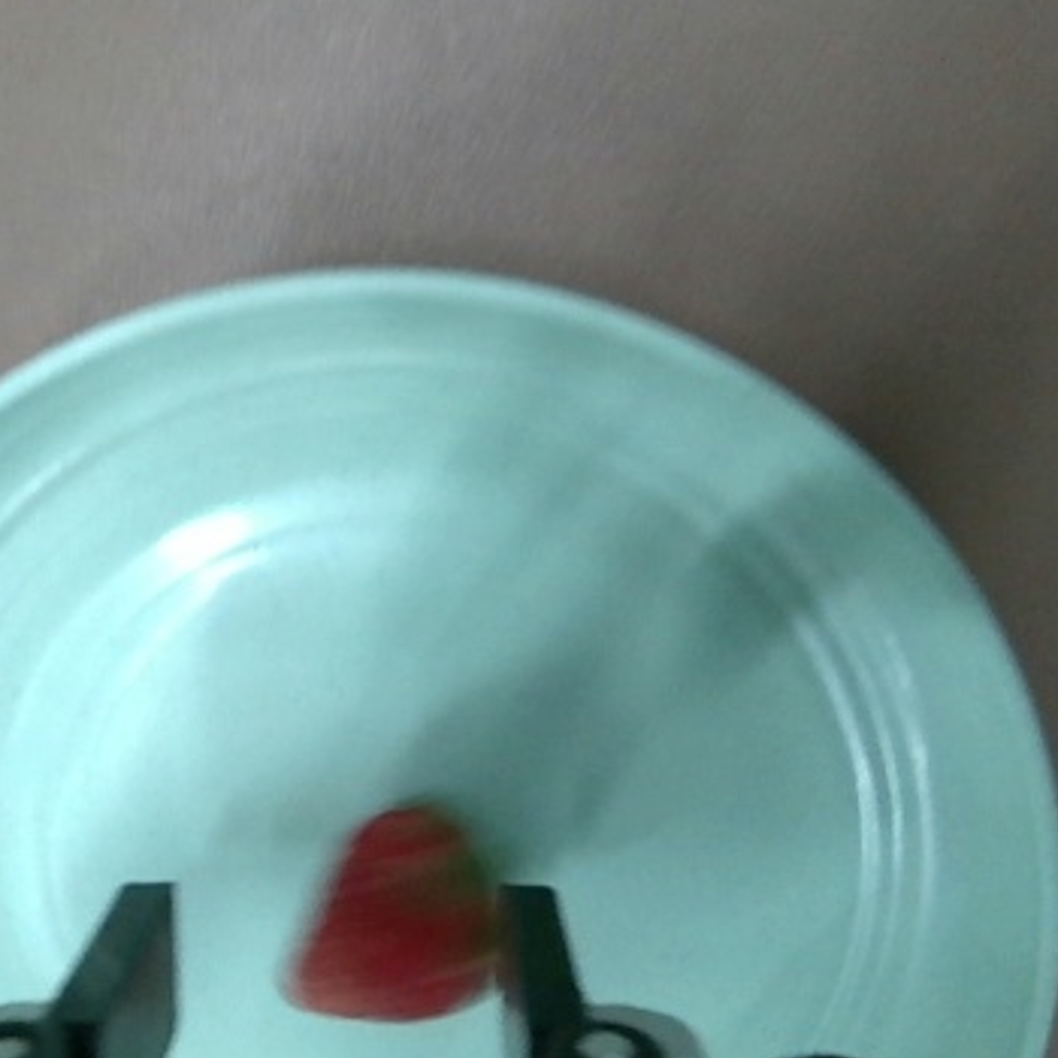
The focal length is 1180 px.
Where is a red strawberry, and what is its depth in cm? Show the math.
Pixel: (403, 944)
Opposite edges: (374, 1018), (457, 827)
Size in the image = √((457 - 374)² + (1018 - 827)²) = 208 px
True size ≈ 3.1 cm
Distance from the camera = focal length × true size / size in the image = 1180 × 3.1 / 208 = 17.6 cm
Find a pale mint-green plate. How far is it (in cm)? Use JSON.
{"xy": [288, 554], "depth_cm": 18.3}
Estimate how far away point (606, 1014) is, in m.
0.126
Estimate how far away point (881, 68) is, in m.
0.171
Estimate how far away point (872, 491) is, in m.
0.159
